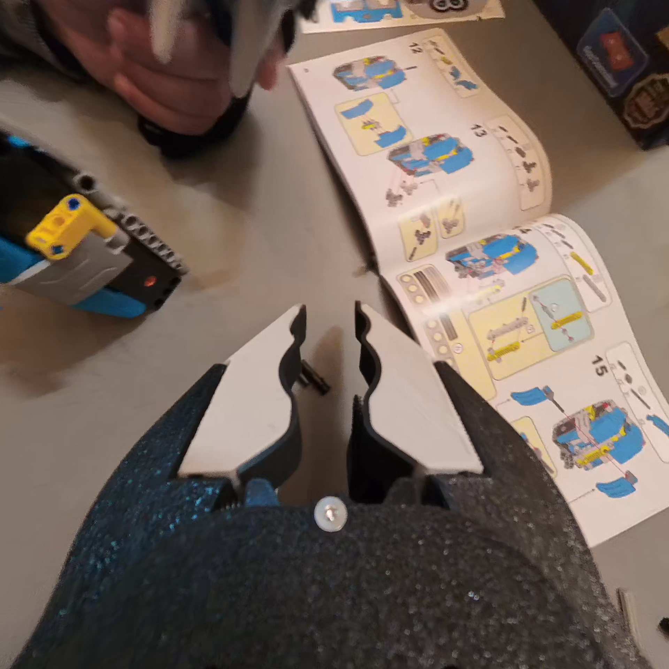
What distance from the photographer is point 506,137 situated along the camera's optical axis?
0.607ft

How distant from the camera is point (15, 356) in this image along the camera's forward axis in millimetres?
164

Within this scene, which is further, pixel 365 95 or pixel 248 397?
pixel 365 95

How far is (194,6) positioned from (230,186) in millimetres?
81

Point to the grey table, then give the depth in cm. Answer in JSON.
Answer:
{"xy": [253, 224], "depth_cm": 18.8}

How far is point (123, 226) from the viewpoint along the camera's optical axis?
125 millimetres

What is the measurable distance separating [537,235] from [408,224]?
3.26 inches

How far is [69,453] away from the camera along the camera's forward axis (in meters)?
0.154

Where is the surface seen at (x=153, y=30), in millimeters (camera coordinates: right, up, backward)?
(-68, 114, -105)

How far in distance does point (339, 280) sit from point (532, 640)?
0.164m

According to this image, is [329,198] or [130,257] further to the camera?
[329,198]

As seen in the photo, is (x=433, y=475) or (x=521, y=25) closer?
(x=433, y=475)

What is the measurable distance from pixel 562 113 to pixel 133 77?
0.954ft

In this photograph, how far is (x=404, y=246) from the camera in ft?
0.582

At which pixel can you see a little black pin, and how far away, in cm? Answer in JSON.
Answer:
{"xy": [314, 380], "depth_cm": 16.2}

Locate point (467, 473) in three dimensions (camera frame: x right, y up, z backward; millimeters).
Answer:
(30, -31, -62)

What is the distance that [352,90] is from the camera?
206 millimetres

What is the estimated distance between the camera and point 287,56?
0.715ft

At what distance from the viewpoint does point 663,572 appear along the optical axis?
15.1cm
